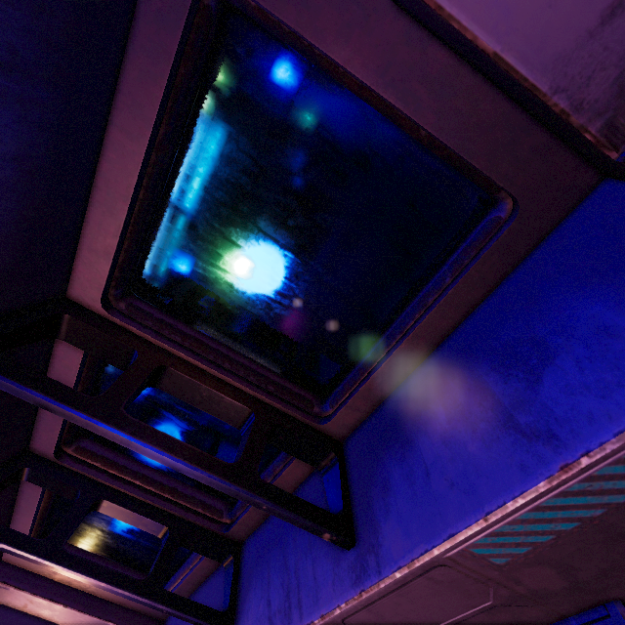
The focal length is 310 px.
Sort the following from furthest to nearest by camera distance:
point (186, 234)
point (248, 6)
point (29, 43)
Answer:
point (186, 234)
point (248, 6)
point (29, 43)

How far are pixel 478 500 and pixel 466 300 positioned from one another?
2.10 feet

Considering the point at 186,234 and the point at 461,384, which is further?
the point at 186,234

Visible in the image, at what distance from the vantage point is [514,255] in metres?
1.05

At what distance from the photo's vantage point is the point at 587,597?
0.97 m

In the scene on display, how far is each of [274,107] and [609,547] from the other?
1668 millimetres

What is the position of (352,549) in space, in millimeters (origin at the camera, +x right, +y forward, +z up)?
(155, 1226, -929)

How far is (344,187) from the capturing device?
1177 millimetres

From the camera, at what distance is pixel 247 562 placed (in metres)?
1.86

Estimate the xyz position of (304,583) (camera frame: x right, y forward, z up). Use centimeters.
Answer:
(-4, 138, -120)

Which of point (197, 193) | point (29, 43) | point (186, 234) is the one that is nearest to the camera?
point (29, 43)

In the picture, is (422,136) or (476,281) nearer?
(422,136)

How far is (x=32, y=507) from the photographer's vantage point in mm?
2068

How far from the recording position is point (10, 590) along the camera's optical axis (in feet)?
7.91

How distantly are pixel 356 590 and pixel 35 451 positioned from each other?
189cm

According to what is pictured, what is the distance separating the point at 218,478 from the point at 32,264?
995 millimetres

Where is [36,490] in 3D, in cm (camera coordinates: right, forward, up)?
(-174, 198, -113)

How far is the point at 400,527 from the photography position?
1078mm

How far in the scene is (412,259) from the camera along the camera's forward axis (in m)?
1.27

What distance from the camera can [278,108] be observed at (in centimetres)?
109

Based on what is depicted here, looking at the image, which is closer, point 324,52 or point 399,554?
point 324,52

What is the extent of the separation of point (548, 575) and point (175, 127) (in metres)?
1.86

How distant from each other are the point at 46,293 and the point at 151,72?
895 mm
